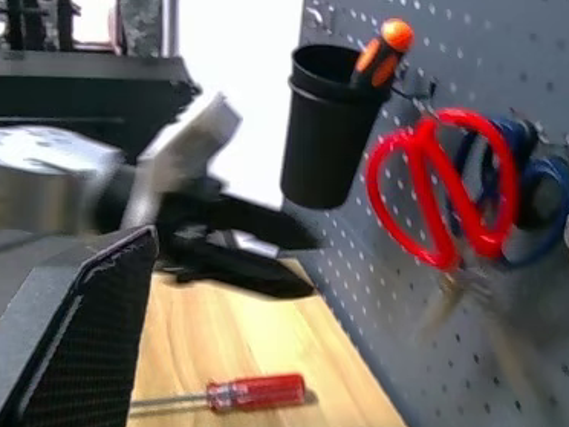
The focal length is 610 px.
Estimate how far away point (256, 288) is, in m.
0.370
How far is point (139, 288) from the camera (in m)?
0.096
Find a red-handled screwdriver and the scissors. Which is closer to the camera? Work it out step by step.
Red-handled screwdriver: at (260, 392), depth: about 51.8 cm
Scissors: at (416, 143), depth: about 34.7 cm
Compare the depths: 34.7 < 51.8
Closer: scissors
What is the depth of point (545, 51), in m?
0.347
